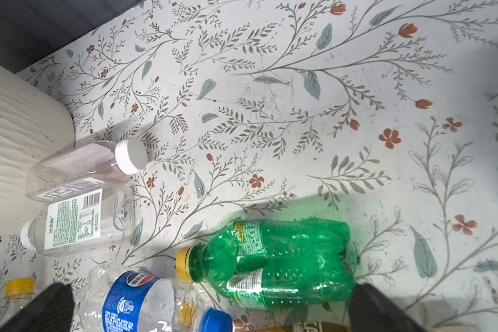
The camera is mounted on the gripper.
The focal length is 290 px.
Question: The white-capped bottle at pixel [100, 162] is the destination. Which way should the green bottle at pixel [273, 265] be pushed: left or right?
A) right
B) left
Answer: B) left

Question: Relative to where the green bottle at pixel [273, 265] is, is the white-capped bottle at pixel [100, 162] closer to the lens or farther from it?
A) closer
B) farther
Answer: B) farther

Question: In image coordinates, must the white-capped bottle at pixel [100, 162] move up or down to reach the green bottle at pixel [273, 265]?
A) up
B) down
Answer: B) down

